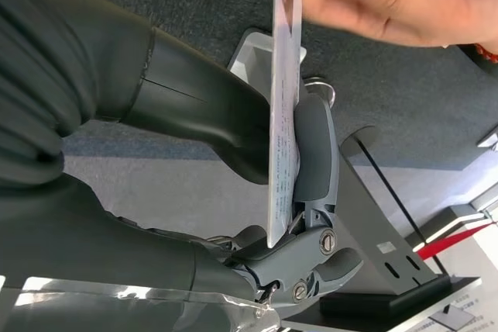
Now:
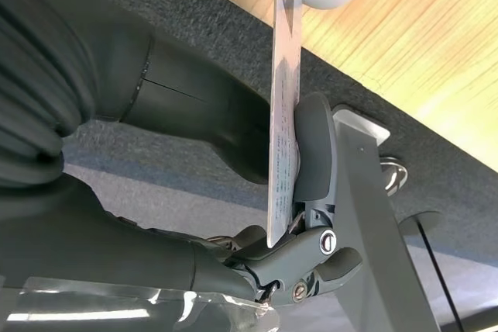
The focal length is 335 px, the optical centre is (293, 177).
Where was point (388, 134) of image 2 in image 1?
[305, 53]
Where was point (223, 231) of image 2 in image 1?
[171, 192]
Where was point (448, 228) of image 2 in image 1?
[386, 140]
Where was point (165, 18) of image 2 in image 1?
out of view
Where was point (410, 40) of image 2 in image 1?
out of view
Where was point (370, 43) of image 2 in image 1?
out of view
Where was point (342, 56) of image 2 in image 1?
out of view
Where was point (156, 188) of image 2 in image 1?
[84, 160]
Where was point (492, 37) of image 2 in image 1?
out of view
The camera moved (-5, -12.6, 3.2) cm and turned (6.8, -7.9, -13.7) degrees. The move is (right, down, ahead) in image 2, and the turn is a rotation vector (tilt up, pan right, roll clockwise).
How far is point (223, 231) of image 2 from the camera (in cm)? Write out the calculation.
Same point in image 1: (171, 192)
Lens distortion: small
Corrected for the turn = (171, 192) rotated by (-6.8, 7.9, 13.7) degrees = (215, 207)
Shift in y = 207 - 231 = -24 px
Pixels from centre = 207 - 177 = 30 px
Depth = (focal length · move down - pixels from centre · move ahead) / shift = (335 · (-12.6) - 30 · 3.2) / (-24) = (-4221 - 96) / (-24) = -4317 / (-24) = 179.9 cm
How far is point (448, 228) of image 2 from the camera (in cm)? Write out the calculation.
Same point in image 1: (386, 140)
Lens distortion: small
Corrected for the turn = (386, 140) rotated by (-6.8, 7.9, 13.7) degrees = (439, 209)
Shift in y = 209 - 228 = -19 px
Pixels from centre = 209 - 177 = 32 px
Depth = (focal length · move down - pixels from centre · move ahead) / shift = (335 · (-12.6) - 32 · 3.2) / (-19) = (-4221 - 102.4) / (-19) = -4323.4 / (-19) = 227.5 cm
